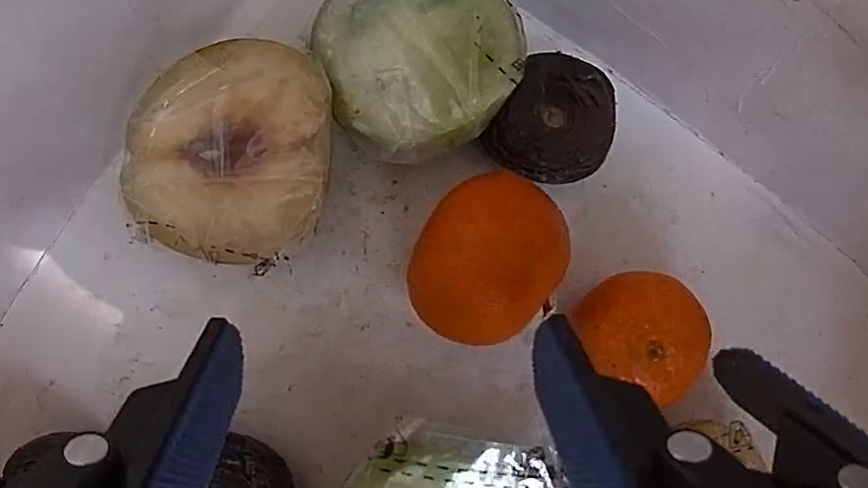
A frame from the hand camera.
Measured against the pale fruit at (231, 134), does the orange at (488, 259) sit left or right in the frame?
Right

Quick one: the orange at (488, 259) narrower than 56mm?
Yes

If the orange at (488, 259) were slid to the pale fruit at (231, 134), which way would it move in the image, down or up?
Up

